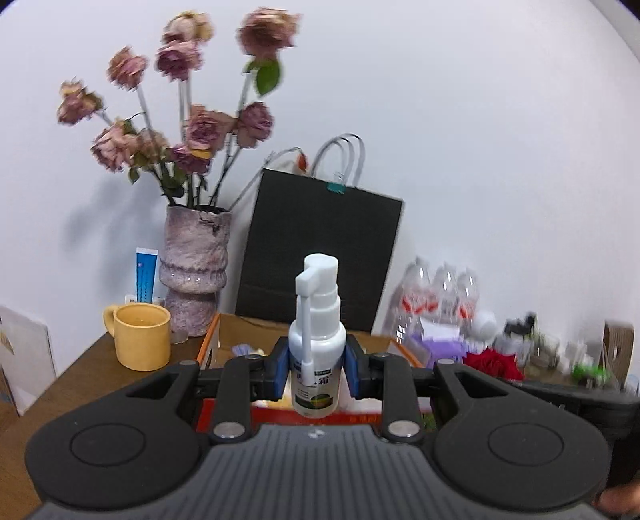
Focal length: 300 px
(1) Would nudging the camera leftward bring the yellow mug closer to the middle of the view?
Solution: yes
(2) Which half, bottom or top, does the yellow mug occupy after the frame is given a three-quarter turn anticlockwise?
Solution: top
(3) If a grayscale depth render shows close things white and distant things black, which would be whiter, the yellow mug or the white spray bottle at pixel [316, 331]?
Solution: the white spray bottle
